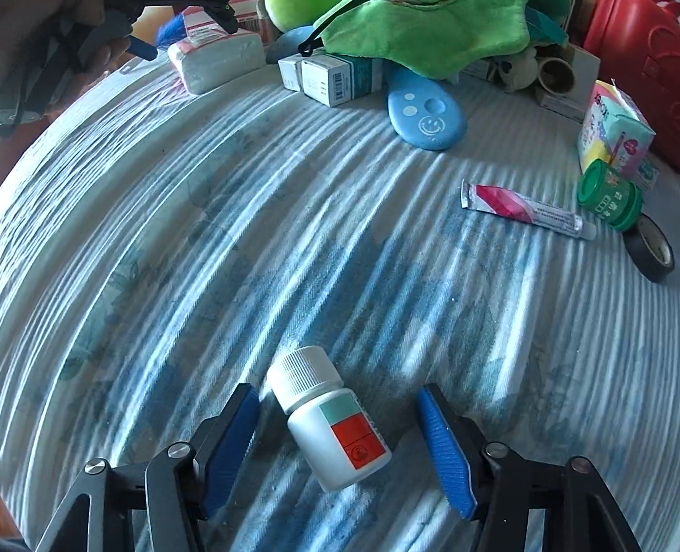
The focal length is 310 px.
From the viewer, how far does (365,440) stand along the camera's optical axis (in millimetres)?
86

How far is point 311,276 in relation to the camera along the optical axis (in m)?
0.146

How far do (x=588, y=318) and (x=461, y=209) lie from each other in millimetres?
98

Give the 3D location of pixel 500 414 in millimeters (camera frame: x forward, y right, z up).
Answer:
(110, 69, -58)

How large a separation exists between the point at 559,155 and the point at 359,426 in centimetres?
26.8

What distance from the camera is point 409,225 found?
161 millimetres

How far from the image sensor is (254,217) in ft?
0.545

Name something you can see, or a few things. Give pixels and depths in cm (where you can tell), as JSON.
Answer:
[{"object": "green turtle plush", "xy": [423, 11]}, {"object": "white pill bottle", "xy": [329, 426], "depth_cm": 8.8}]

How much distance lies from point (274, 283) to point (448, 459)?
0.351ft

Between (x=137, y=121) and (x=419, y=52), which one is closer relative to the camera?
(x=419, y=52)

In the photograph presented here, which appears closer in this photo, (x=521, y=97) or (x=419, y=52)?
(x=419, y=52)

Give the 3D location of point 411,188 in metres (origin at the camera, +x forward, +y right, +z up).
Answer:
(0.175, 0.042, 0.052)

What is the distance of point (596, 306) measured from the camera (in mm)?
135

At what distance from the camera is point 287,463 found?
0.104m

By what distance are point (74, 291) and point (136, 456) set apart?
0.391 feet

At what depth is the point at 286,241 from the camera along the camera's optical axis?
157mm

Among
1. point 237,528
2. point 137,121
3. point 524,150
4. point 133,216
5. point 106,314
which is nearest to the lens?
point 237,528

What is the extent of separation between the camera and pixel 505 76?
9.59 inches
